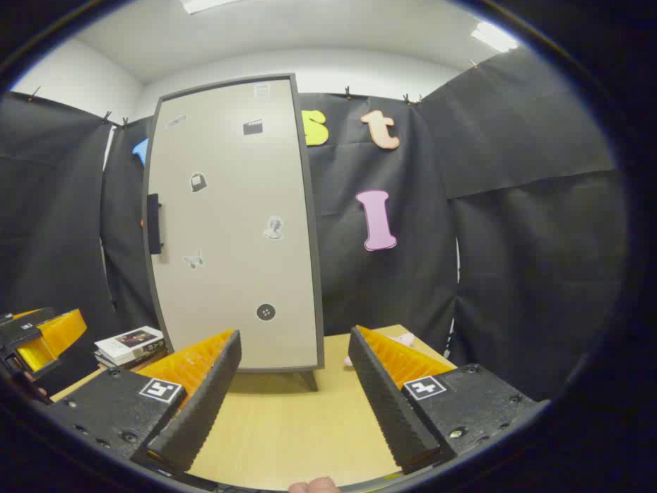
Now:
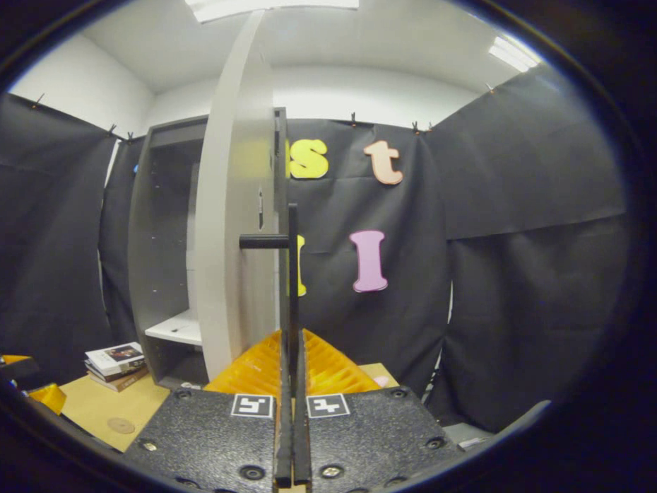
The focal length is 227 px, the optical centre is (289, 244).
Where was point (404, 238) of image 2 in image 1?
[407, 198]
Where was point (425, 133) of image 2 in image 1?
[416, 104]
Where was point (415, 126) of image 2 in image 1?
[406, 98]
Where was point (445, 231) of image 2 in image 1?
[445, 191]
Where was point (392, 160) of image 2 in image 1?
[388, 127]
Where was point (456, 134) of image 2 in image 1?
[445, 103]
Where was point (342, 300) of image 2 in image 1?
[355, 260]
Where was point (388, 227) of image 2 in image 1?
[391, 188]
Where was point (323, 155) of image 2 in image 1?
[322, 124]
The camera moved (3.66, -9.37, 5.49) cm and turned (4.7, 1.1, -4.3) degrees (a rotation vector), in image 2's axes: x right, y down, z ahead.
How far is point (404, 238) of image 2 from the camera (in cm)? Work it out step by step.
Match in image 1: (407, 198)
Lens distortion: too large to triangulate
Estimated depth ≈ 91.6 cm
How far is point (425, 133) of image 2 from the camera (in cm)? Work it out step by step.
Match in image 1: (416, 104)
Lens distortion: too large to triangulate
Estimated depth ≈ 93.0 cm
